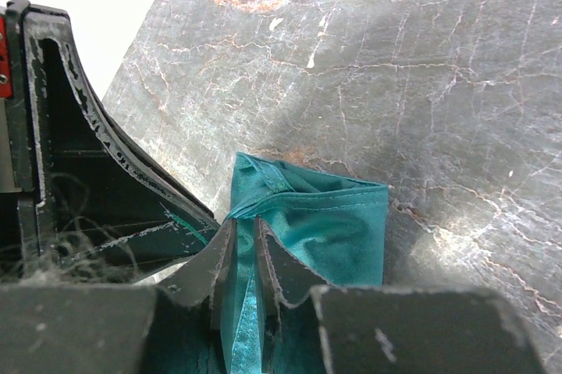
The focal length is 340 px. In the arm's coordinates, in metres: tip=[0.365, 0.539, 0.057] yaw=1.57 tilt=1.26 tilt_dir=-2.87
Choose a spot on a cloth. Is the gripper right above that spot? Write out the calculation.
Cloth: at (322, 209)
Where the gripper would land: (298, 235)
Gap right in the picture: about 0.027 m
Gap up in the picture: about 0.007 m
Picture right, in the arm's axes = (cos(yaw), sin(yaw)) = (cos(1.57), sin(1.57)) = (0.001, 1.000)
Picture up, in the arm's axes = (-sin(yaw), cos(yaw)) = (-1.000, 0.001)
Move = gap right * picture right + gap up * picture up = 0.027 * (0.001, 1.000) + 0.007 * (-1.000, 0.001) = (-0.007, 0.027) m
New position = tip + move = (0.365, 0.539) + (-0.007, 0.027) = (0.358, 0.566) m
Distance to move = sqrt((-0.007)^2 + 0.027^2) = 0.028 m
Lined up (within 0.02 m)? 0.028 >= 0.02, so no
